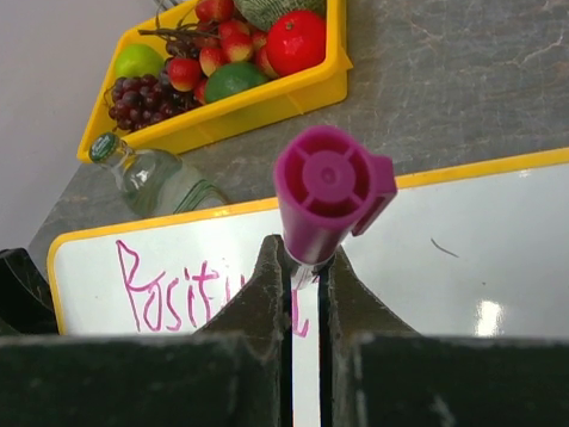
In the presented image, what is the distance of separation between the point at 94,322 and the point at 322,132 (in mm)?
299

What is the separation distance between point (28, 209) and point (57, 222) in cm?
10.2

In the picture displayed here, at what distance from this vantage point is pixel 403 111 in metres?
0.450

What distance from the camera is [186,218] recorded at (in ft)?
0.868

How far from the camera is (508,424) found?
0.112 feet

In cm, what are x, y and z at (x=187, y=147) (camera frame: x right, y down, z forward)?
(-12.0, -8.3, 58.8)

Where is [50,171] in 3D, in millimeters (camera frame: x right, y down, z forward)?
(-373, -68, 763)

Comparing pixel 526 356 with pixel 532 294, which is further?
pixel 532 294

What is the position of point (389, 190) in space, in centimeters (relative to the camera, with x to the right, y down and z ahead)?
(1.4, -0.3, 6.1)

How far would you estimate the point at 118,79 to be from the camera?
0.625m

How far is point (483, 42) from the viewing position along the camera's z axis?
1.437ft

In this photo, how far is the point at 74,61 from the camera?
2.490ft

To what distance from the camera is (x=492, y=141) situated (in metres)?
0.386

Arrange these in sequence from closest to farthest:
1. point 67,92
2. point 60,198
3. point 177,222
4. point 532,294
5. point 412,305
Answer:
point 532,294
point 412,305
point 177,222
point 60,198
point 67,92

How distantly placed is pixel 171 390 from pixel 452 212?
6.75 inches

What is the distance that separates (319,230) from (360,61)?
19.25 inches

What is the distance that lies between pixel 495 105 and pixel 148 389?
428mm

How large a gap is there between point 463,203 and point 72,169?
2.432 ft

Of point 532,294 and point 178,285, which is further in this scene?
point 178,285

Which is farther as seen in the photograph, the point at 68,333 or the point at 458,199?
the point at 68,333

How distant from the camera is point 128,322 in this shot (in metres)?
0.299

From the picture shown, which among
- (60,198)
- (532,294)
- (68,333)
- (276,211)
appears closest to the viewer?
(532,294)

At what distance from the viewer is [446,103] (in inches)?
16.86
